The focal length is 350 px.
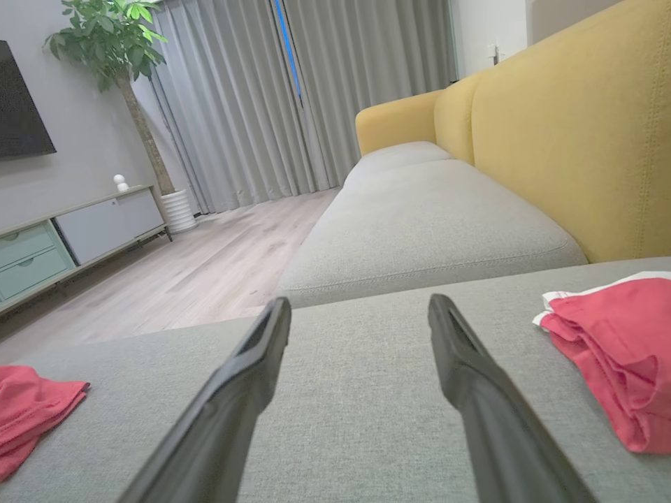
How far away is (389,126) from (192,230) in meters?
1.957

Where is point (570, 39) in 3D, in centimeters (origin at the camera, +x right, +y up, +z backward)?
(43.2, 39.2, -62.8)

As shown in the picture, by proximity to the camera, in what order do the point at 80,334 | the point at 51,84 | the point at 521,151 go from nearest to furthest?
the point at 521,151 → the point at 80,334 → the point at 51,84

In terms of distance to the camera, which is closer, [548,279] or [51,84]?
[548,279]

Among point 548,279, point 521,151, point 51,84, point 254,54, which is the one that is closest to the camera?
point 548,279

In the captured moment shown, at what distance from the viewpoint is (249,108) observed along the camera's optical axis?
3556 millimetres

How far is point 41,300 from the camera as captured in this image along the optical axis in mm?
2259

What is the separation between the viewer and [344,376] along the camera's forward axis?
0.296 meters

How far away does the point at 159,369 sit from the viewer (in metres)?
0.385

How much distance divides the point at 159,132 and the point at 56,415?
3.927 meters

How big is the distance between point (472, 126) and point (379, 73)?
2.148 metres

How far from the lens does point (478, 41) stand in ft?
7.353

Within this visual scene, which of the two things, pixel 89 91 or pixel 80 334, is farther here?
pixel 89 91

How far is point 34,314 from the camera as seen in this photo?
2009 millimetres

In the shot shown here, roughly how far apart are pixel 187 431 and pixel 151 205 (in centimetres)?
312.5

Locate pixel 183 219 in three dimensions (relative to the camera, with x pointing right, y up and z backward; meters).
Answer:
(-1.374, 0.283, -3.236)

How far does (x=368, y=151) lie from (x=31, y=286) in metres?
2.276

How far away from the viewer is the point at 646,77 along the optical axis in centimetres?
42.0

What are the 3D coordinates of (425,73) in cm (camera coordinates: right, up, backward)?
(81.6, 160.6, -319.7)

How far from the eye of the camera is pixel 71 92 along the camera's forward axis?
106.97 inches

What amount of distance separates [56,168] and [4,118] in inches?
16.22

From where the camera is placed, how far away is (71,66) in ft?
9.051

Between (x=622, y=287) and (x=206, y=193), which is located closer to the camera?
(x=622, y=287)
